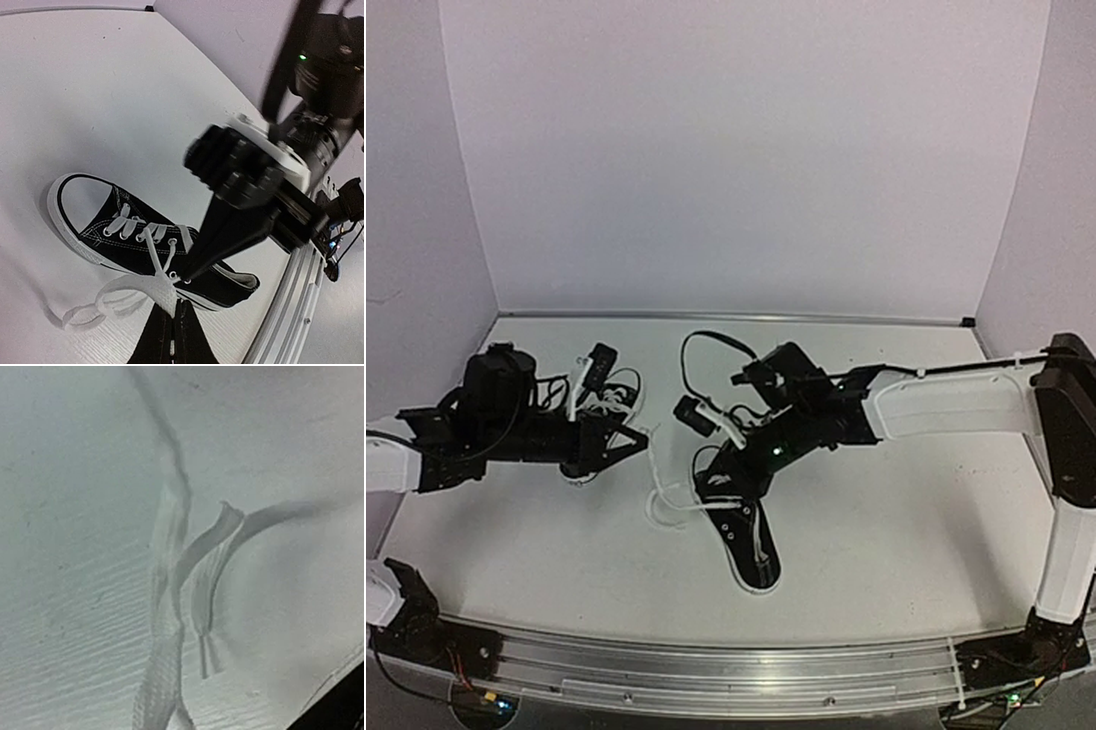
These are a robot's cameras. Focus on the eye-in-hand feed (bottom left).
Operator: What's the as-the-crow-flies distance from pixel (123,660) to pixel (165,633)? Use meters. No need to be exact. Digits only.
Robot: 0.02
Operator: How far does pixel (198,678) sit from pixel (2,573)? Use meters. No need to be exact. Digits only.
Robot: 0.12
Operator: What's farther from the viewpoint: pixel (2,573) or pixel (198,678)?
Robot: pixel (2,573)
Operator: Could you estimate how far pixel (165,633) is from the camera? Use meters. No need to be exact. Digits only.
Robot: 0.21
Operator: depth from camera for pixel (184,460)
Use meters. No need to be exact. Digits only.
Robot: 0.23
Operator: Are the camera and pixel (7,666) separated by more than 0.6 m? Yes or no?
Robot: No
